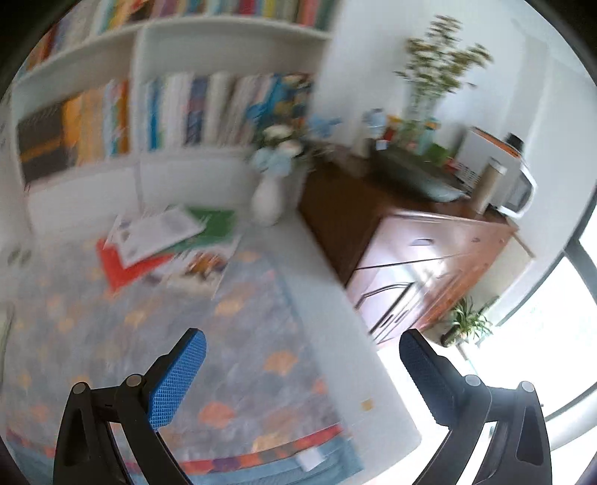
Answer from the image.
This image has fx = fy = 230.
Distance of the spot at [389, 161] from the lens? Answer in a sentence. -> It's about 41.3 cm away.
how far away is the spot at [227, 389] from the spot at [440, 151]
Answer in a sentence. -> It comes to 102.2 cm.
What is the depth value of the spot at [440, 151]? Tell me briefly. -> Approximately 71.6 cm.
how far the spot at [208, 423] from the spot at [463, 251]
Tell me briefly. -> Close to 89.3 cm.
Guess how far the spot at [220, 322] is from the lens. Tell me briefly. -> Roughly 39.9 cm.
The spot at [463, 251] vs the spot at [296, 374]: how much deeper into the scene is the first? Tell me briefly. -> by 32.5 cm
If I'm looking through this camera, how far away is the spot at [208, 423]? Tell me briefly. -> 26.4 cm.
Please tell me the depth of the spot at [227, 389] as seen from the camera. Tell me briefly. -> 31.4 cm or so.
